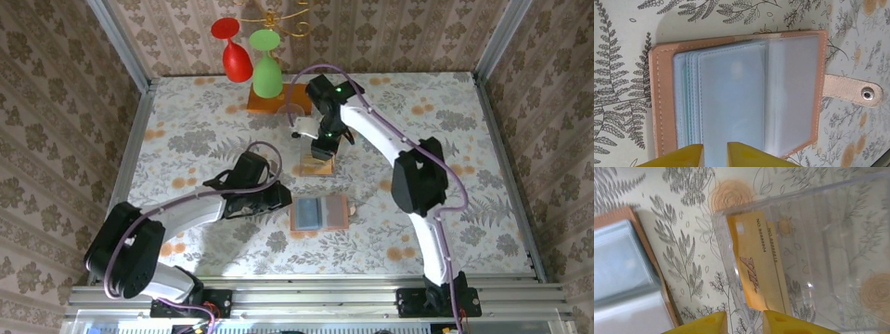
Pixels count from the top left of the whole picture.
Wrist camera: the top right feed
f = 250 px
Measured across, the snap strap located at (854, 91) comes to 0.020 m.
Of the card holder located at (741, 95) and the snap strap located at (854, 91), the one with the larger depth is the snap strap.
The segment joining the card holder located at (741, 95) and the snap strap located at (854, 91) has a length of 0.122 m.
